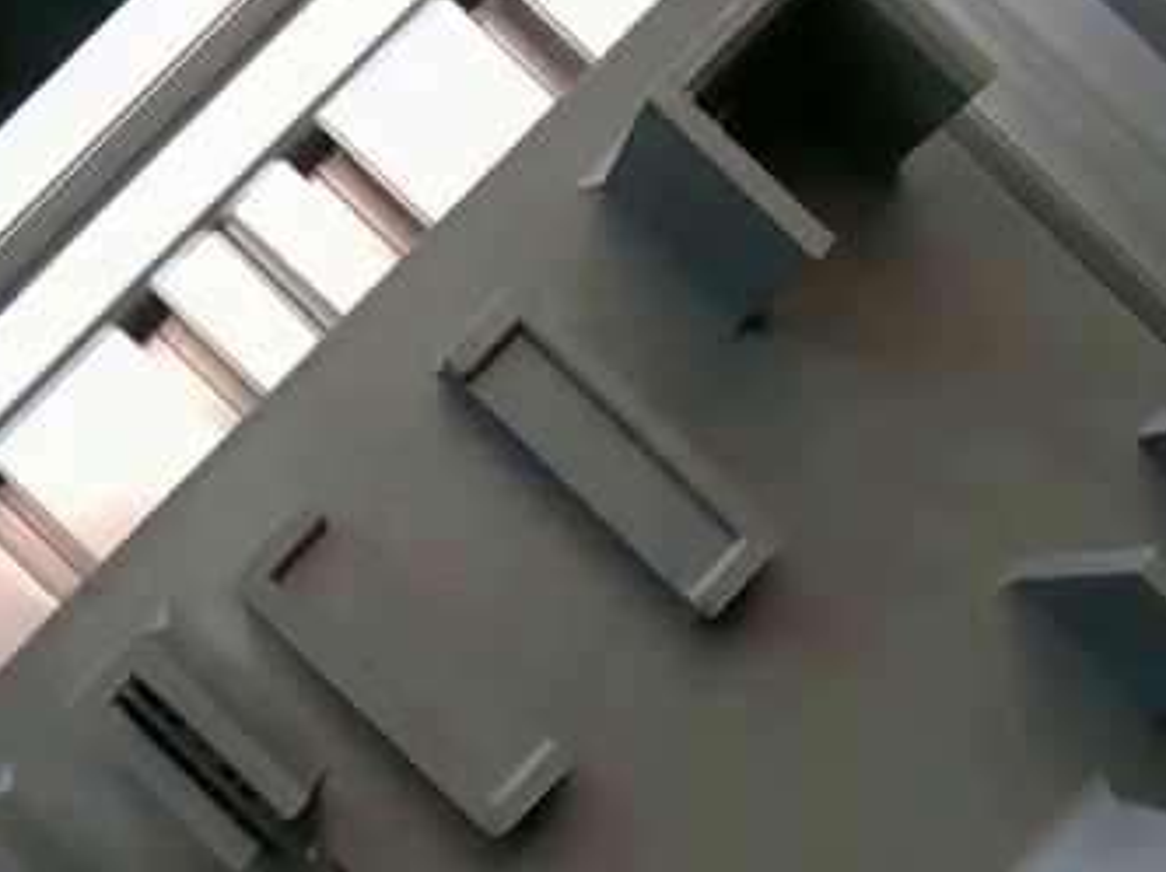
- Tell me how long the slotted grey block at x=568, y=407 is, end to end. (Unit: inches) Just the number.
= 2.3
